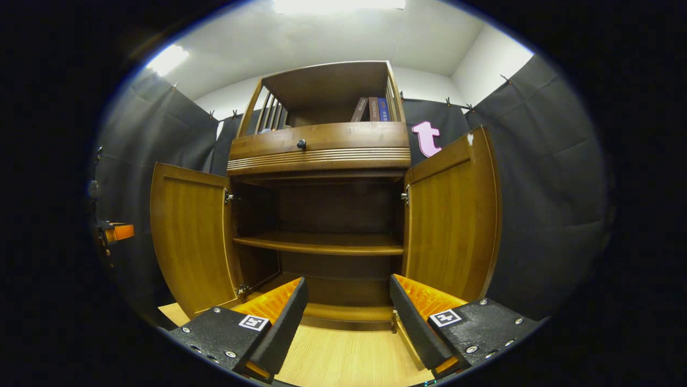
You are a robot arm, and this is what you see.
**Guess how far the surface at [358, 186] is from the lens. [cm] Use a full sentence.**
The camera sees the surface at [358, 186] at a depth of 86 cm.

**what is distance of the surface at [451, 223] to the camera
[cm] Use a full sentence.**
The surface at [451, 223] appears at a camera distance of 22 cm.

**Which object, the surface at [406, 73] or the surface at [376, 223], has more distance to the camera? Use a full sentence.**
Of the two, the surface at [406, 73] and the surface at [376, 223], the farther is the surface at [406, 73].

